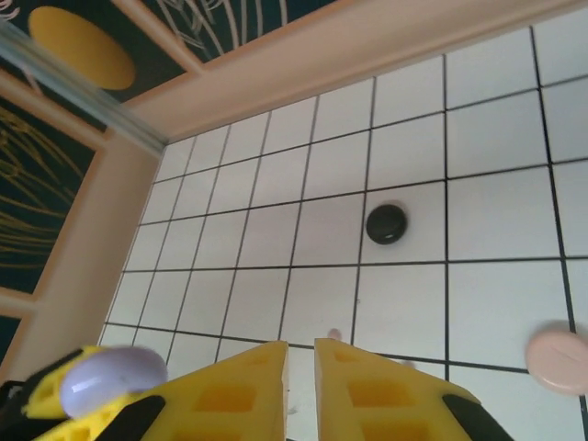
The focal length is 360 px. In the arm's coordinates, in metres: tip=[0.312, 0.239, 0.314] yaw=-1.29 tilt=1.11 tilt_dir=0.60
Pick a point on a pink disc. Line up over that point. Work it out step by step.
Pink disc: at (559, 358)
Where the gripper would land: (491, 417)
Offset right in the picture ≈ 0.062 m
Offset up in the picture ≈ 0.037 m
Picture right, in the arm's axes = (cos(yaw), sin(yaw)) = (cos(-1.29), sin(-1.29)) = (0.277, -0.961)
Picture up, in the arm's axes = (-sin(yaw), cos(yaw)) = (0.961, 0.277)
Move = offset right × picture right + offset up × picture up = 0.062 × (0.277, -0.961) + 0.037 × (0.961, 0.277) = (0.053, -0.049) m
Goal = tip + move = (0.312, 0.239) + (0.053, -0.049) = (0.365, 0.190) m
Distance to move = √(0.053² + (-0.049)²) = 0.072 m
Already lined up (within 0.02 m)? 0.072 ≥ 0.02, so no
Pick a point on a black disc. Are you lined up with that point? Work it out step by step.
Black disc: at (386, 223)
Where the gripper would land: (491, 417)
Offset right in the picture ≈ -0.054 m
Offset up in the picture ≈ 0.200 m
Picture right, in the arm's axes = (cos(yaw), sin(yaw)) = (cos(-1.29), sin(-1.29)) = (0.277, -0.961)
Picture up, in the arm's axes = (-sin(yaw), cos(yaw)) = (0.961, 0.277)
Move = offset right × picture right + offset up × picture up = -0.054 × (0.277, -0.961) + 0.200 × (0.961, 0.277) = (0.177, 0.107) m
Goal = tip + move = (0.312, 0.239) + (0.177, 0.107) = (0.489, 0.346) m
Distance to move = √(0.177² + 0.107²) = 0.207 m
Lined up (within 0.02 m)? 0.207 ≥ 0.02, so no
